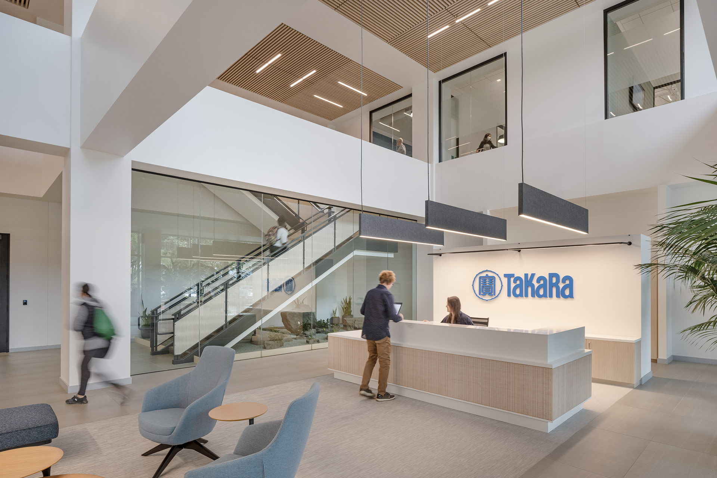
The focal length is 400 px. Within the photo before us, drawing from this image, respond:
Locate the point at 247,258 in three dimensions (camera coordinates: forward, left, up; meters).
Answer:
(7.96, 2.21, -0.38)

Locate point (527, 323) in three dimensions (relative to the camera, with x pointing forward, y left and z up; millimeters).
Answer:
(7625, -3211, -1618)

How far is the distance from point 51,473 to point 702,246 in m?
5.23

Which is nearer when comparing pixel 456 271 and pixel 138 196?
pixel 138 196

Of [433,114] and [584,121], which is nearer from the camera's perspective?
[584,121]

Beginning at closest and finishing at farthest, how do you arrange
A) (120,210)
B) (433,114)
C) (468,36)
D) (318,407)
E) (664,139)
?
(318,407), (120,210), (664,139), (468,36), (433,114)

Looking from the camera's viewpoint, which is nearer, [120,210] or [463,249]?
[120,210]

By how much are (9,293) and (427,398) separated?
9.18m

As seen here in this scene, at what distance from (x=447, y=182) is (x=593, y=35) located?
461cm

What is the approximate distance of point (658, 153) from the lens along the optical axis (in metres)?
7.62

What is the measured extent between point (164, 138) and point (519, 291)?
272 inches

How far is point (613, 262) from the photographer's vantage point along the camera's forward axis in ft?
21.8

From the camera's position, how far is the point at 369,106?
13.3 meters

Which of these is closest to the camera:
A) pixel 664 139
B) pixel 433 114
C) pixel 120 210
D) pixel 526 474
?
pixel 526 474

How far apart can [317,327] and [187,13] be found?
7.63 metres

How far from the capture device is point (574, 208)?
581 centimetres

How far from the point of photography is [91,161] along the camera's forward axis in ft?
18.6

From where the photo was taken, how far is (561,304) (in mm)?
7230

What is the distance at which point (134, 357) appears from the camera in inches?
251

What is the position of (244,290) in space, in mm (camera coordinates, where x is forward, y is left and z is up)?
(7898, 2251, -1020)

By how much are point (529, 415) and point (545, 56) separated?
341 inches

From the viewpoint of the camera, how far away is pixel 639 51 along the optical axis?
27.2ft

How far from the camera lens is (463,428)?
425 centimetres
